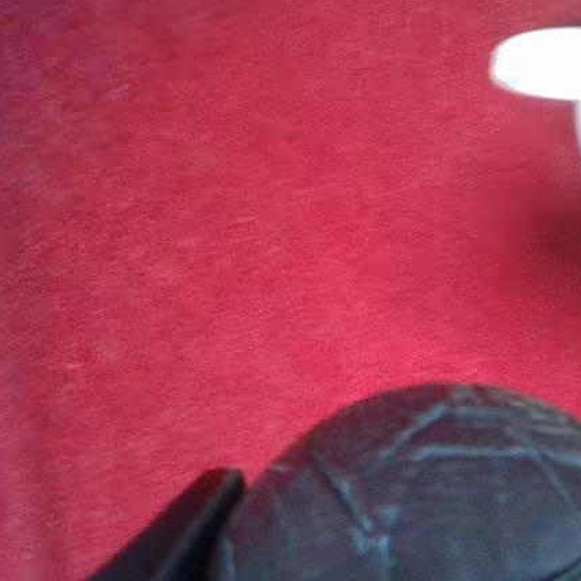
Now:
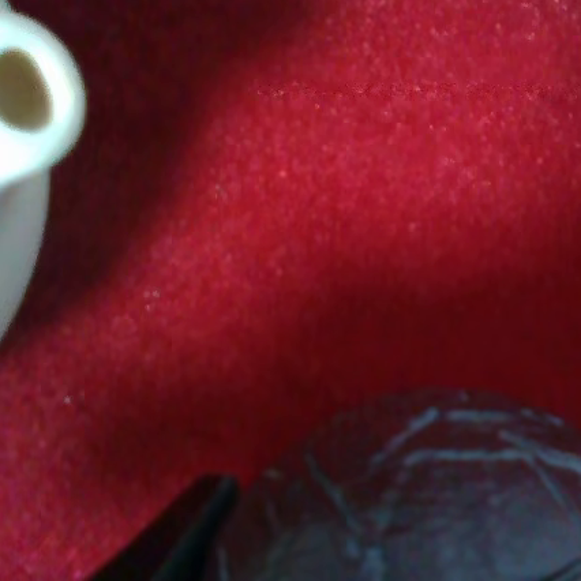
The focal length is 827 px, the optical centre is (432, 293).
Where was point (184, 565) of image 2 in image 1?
on the gripper
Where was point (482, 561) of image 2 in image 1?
moved
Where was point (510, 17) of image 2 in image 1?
out of view
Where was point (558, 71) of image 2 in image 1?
out of view
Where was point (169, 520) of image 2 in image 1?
on the gripper
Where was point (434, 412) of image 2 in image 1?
on the gripper
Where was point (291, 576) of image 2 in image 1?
on the gripper
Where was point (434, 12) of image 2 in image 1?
out of view
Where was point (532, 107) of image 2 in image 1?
out of view
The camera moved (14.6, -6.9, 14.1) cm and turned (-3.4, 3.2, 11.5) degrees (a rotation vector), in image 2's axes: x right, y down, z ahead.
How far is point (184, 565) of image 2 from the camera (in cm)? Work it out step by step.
Same point in image 1: it moves with the camera, so can't triangulate
Depth ≈ 9.1 cm
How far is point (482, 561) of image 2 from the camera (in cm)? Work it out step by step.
Same point in image 1: it moved, so can't triangulate
Depth ≈ 7.9 cm
